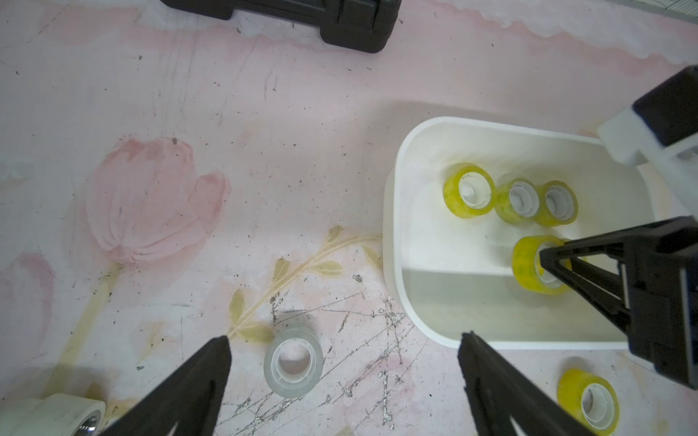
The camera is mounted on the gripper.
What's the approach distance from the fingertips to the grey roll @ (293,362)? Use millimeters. 70
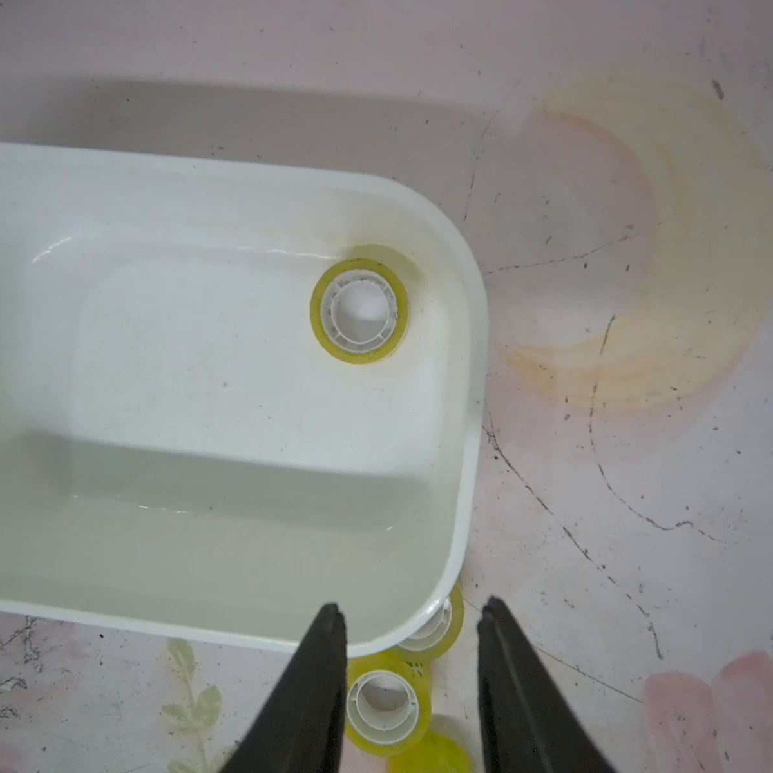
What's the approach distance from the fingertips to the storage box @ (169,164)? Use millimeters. 110
